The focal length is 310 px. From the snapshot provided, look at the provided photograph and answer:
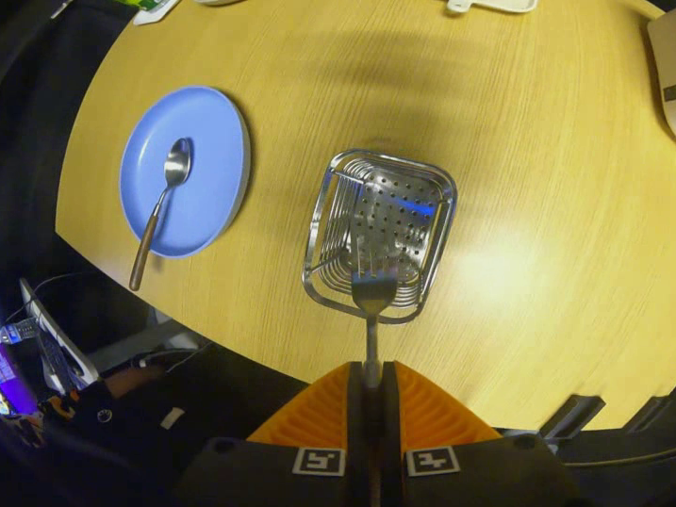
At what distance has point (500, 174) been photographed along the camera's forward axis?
8.87 inches

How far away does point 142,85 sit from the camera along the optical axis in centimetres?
33.9

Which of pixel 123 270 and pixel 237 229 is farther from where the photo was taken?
pixel 123 270

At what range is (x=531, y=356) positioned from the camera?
9.38 inches

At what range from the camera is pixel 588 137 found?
7.35 inches

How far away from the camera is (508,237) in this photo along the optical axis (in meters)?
0.231

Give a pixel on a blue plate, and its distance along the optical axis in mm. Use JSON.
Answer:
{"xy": [209, 130], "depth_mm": 297}

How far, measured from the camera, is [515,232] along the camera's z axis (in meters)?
0.229

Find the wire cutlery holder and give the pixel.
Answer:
[331,205]

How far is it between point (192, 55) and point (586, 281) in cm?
56.0

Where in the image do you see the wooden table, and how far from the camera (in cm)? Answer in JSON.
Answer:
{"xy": [538, 205], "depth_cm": 21.7}

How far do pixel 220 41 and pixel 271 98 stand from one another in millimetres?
160

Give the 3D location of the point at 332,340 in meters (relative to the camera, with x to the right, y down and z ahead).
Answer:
(-0.007, 0.100, 0.299)

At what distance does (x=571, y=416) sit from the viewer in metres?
0.218

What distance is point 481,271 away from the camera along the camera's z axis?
0.244 metres

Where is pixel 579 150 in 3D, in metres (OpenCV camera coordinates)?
(0.206, -0.104, 0.193)

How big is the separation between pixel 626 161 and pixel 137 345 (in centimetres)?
133.9

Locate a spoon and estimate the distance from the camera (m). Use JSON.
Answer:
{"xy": [178, 164], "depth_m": 0.308}

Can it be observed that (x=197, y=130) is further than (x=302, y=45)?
Yes

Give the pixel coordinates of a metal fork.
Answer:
(373,290)

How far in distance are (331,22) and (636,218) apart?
390mm

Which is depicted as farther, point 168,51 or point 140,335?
point 140,335
